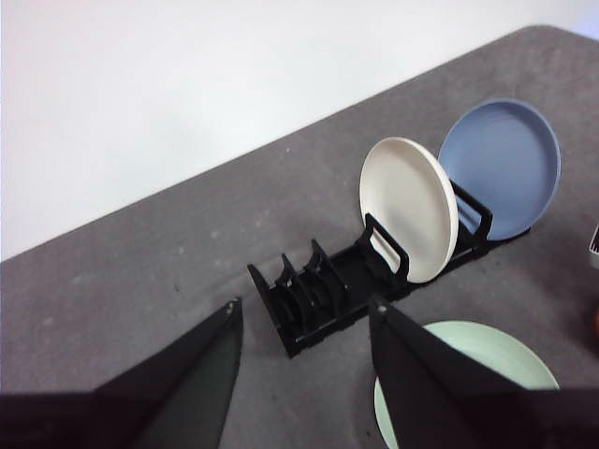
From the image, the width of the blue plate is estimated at 149 mm.
